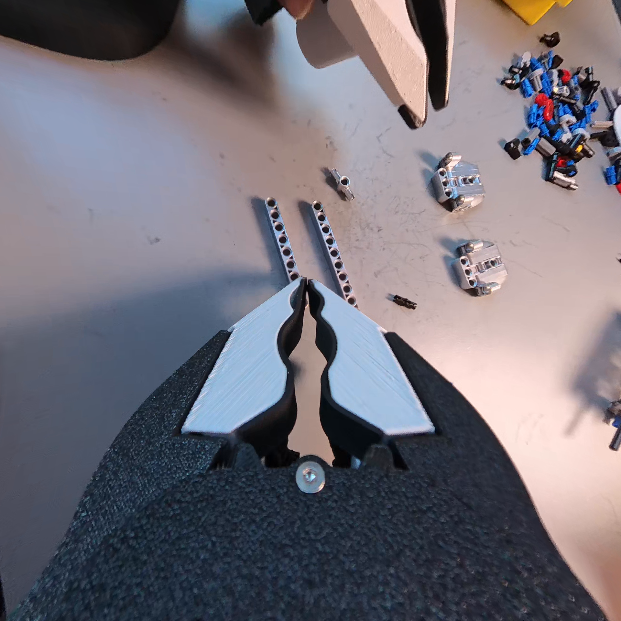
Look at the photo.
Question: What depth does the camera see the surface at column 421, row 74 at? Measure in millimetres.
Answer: Its depth is about 116 mm.

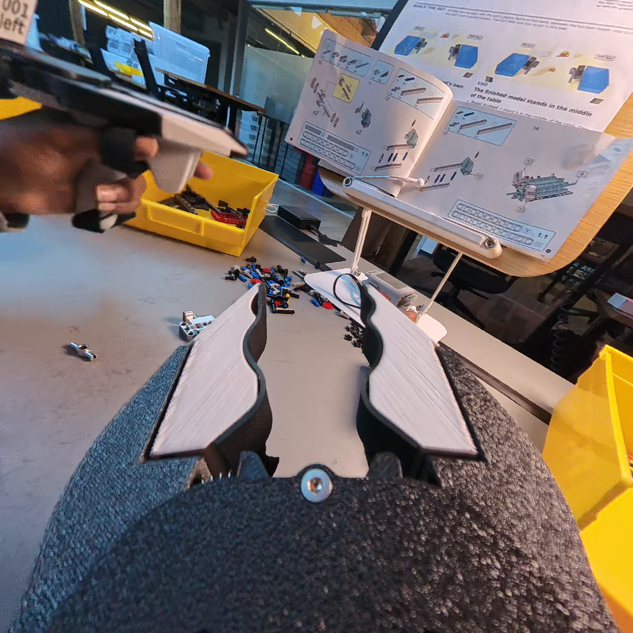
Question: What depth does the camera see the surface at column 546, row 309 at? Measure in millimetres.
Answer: Its depth is about 3364 mm.

